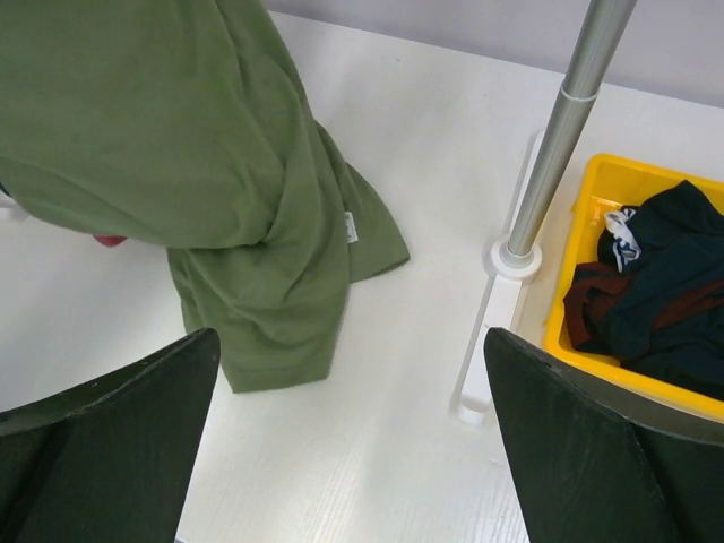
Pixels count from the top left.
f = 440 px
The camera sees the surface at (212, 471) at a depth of seventeen inches.
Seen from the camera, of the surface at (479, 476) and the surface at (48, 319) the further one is the surface at (48, 319).
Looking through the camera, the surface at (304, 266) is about nineteen inches away.
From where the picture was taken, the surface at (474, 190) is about twenty-two inches away.
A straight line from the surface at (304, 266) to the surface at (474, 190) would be nine inches long.
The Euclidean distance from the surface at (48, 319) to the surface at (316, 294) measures thirteen inches.
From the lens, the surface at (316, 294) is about nineteen inches away.
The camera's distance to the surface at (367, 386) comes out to eighteen inches.
